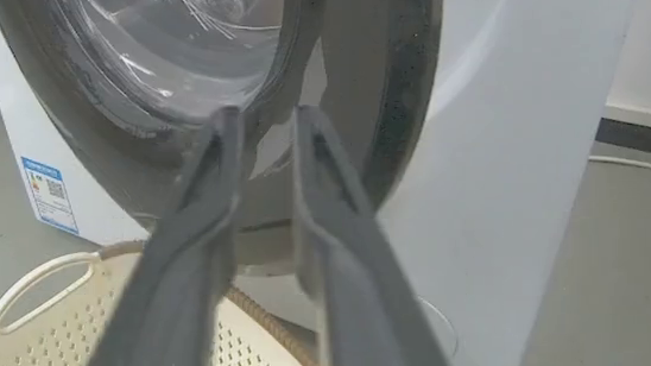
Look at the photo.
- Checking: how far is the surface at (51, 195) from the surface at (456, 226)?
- ~50.9 centimetres.
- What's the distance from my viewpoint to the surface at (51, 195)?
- ~72.1 centimetres.
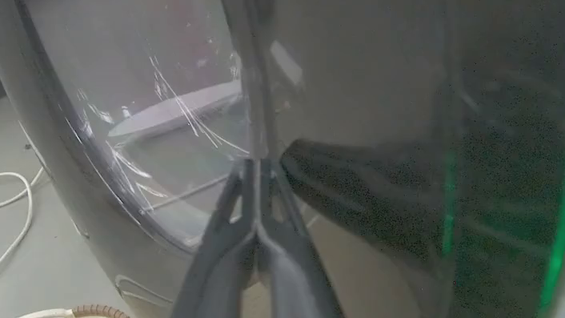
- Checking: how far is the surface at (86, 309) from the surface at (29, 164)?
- ~57.8 centimetres.
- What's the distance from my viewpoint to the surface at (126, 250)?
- ~33.3 centimetres.
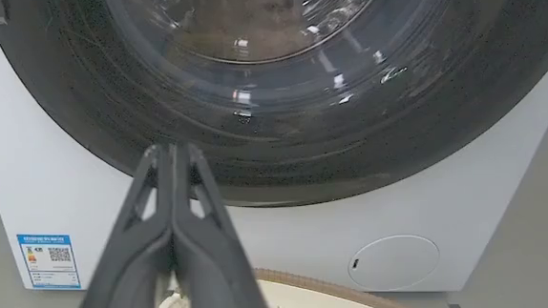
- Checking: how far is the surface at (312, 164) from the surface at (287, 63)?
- ~10.7 centimetres.
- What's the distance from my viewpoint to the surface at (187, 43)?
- ~45.9 centimetres.
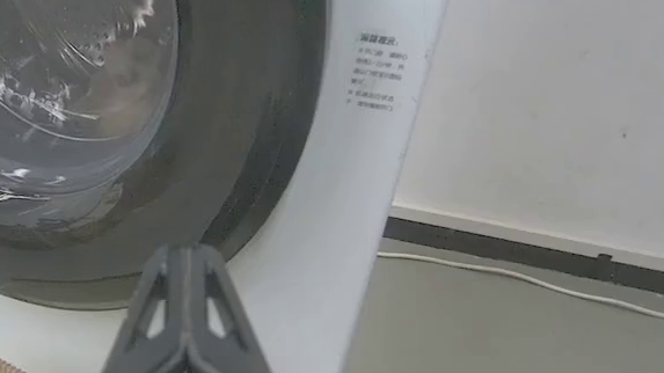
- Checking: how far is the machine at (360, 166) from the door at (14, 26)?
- ~30.1 centimetres.
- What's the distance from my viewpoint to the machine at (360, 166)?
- ~40.6 centimetres.
